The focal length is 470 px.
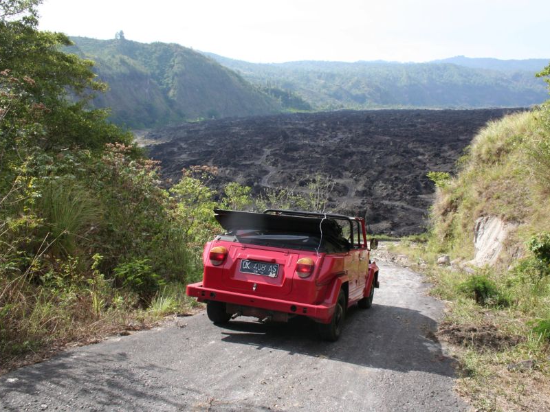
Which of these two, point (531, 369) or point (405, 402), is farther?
point (531, 369)

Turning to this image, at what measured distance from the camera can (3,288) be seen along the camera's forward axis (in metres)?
4.84

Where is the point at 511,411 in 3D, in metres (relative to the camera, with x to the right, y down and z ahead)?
(1.93, 1.68, 3.90)

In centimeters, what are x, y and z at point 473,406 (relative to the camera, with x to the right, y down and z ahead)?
(166, 168, 400)

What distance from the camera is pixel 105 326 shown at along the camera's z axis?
5315mm

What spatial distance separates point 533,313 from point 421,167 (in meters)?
34.8

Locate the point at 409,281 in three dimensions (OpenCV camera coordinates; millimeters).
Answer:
(3717, 2102, 13177)

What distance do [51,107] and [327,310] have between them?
14.6m

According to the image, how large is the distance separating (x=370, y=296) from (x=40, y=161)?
5.84 m

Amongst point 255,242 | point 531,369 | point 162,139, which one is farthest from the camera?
point 162,139

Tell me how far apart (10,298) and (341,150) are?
145ft

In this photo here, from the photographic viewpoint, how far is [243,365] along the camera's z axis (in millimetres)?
4593

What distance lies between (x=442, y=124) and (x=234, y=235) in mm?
55309

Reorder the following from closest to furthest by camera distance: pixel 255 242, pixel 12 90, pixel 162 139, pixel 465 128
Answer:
pixel 255 242, pixel 12 90, pixel 465 128, pixel 162 139

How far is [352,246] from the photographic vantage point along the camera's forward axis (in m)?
6.82

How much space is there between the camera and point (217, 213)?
6.13m

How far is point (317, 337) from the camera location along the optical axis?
228 inches

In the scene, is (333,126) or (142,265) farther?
(333,126)

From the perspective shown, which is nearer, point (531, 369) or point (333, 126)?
point (531, 369)

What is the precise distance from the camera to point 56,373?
382cm

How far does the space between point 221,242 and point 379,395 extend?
2642 millimetres

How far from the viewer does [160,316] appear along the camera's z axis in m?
6.26

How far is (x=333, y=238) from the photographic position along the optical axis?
619 cm
